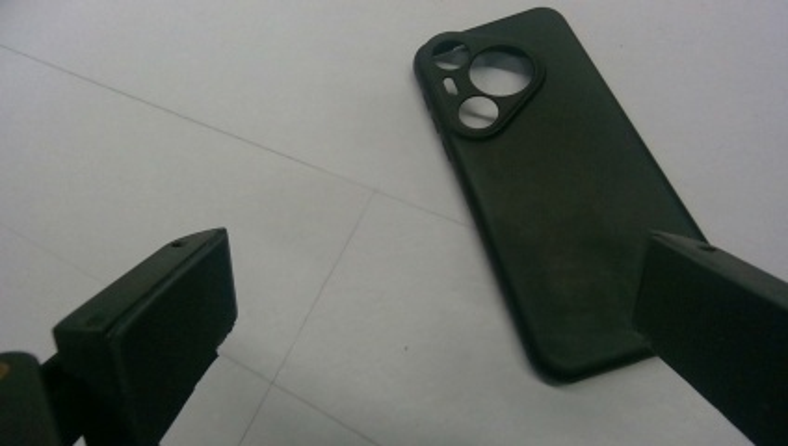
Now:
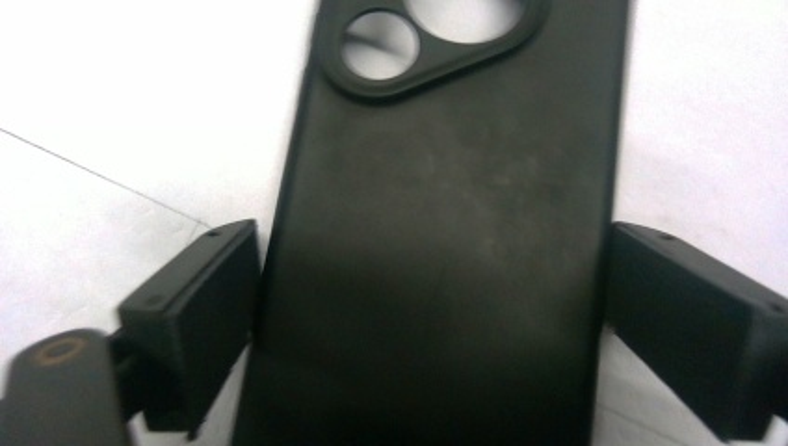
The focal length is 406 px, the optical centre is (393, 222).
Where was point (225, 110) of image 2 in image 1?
[388, 135]
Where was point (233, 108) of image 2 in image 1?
[392, 134]
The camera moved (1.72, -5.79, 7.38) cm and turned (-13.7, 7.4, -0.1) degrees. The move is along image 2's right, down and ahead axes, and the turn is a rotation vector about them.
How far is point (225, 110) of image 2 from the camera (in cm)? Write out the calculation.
In image 1: (388, 135)
Lens distortion: small
With the camera's turn undone = (388, 135) rotated by (13.7, -7.4, 0.1) degrees = (332, 24)
Disparity in x = 332 - 225 = 107 px
Pixels from centre = 332 - 393 = -61 px
Depth = (focal length × move right - pixels from centre × move ahead) / disparity = (406 × 1.72 - (-61) × 7.38) / 107 = (698.32 - (-450.18)) / 107 = 1148.5 / 107 = 10.7 cm
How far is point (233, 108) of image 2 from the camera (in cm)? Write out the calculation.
In image 1: (392, 134)
Lens distortion: small
With the camera's turn undone = (392, 134) rotated by (13.7, -7.4, 0.1) degrees = (337, 23)
Disparity in x = 337 - 233 = 104 px
Pixels from centre = 337 - 393 = -56 px
Depth = (focal length × move right - pixels from centre × move ahead) / disparity = (406 × 1.72 - (-56) × 7.38) / 104 = (698.32 - (-413.28)) / 104 = 1111.6 / 104 = 10.7 cm
